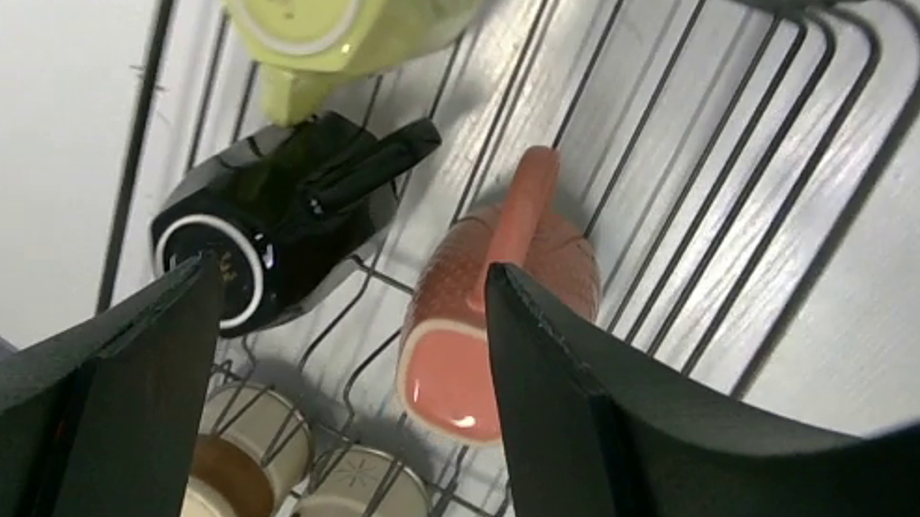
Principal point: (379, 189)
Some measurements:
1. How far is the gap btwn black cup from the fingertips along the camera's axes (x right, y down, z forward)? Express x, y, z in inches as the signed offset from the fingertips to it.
(-1.3, -0.2, 5.3)
